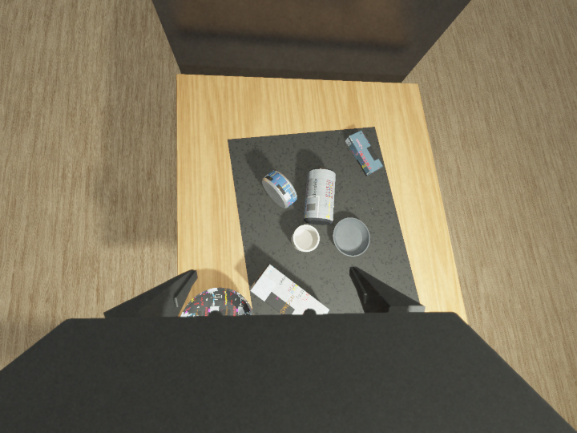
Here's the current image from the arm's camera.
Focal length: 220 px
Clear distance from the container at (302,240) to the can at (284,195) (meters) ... 0.050
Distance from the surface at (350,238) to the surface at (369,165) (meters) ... 0.192
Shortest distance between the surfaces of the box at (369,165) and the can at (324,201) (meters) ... 0.095
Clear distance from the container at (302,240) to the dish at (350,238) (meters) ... 0.042
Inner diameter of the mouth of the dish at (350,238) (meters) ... 0.088
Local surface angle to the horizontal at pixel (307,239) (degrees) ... 2
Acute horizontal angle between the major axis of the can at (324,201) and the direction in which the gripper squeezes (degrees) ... 83
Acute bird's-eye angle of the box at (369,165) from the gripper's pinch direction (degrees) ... 62
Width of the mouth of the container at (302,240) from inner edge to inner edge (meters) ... 0.052
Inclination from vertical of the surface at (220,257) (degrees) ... 90
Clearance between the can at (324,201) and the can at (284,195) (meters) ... 0.024
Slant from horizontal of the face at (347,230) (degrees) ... 0
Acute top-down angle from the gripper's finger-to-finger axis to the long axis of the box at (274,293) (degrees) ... 38
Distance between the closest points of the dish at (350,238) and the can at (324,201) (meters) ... 0.016
